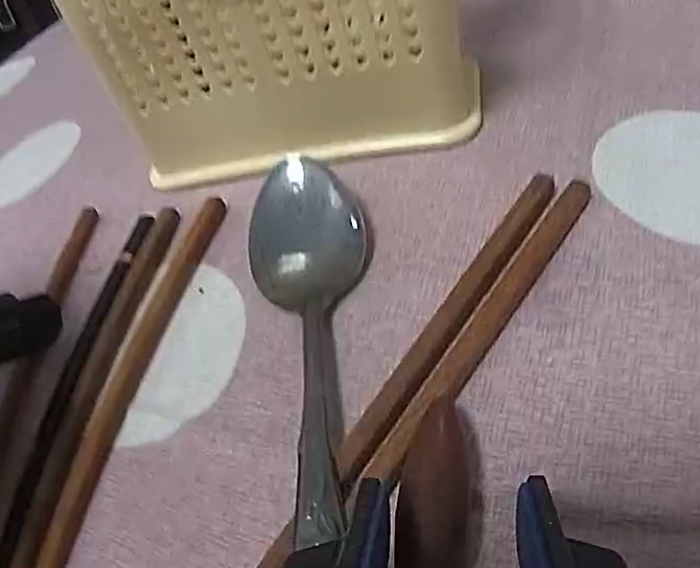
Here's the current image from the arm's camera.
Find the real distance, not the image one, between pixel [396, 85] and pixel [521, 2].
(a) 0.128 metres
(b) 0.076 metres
a
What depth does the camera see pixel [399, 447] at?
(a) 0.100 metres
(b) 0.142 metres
b
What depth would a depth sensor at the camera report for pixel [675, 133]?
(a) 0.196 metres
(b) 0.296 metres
a
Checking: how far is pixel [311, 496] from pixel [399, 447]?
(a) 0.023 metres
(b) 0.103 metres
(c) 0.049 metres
a
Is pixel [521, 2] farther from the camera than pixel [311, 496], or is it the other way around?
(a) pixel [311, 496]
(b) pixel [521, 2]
b
